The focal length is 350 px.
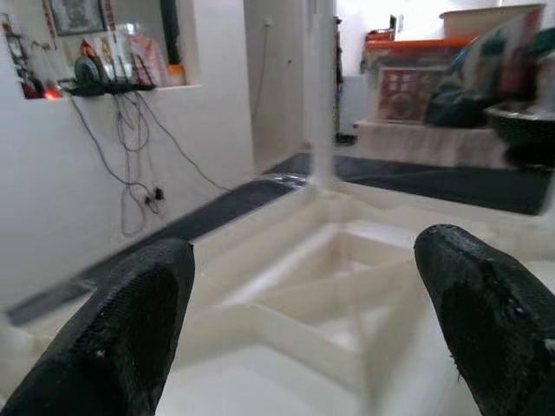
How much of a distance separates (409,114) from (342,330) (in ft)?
3.455

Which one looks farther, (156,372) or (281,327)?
(281,327)

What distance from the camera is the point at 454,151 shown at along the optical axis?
115.6 centimetres

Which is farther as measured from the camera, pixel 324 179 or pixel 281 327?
pixel 324 179

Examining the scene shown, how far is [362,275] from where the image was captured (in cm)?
33.8

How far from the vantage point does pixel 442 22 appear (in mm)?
1134

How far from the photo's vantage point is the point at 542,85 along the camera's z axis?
2.692 ft

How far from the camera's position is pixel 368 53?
119.2 cm

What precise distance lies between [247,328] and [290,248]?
16.1 cm

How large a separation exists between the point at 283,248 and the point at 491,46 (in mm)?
1051

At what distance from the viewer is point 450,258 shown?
0.083m

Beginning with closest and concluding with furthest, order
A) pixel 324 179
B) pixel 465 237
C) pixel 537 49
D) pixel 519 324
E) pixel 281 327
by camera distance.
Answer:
pixel 519 324 → pixel 465 237 → pixel 281 327 → pixel 324 179 → pixel 537 49

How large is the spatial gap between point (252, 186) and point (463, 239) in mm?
612

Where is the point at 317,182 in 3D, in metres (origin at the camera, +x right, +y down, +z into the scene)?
(0.066, -0.038, 0.584)

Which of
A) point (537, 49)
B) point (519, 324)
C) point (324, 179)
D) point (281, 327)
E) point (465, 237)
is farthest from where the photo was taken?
point (537, 49)

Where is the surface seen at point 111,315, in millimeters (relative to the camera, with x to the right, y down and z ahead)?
(-30, 20, 64)

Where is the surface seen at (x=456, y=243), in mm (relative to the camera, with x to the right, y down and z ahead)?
(42, 9, 83)

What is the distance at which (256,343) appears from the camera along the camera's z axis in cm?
29.5

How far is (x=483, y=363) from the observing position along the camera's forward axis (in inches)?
2.81

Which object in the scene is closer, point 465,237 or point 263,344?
point 465,237

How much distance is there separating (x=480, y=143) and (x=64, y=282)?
3.857ft

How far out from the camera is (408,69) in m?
1.148
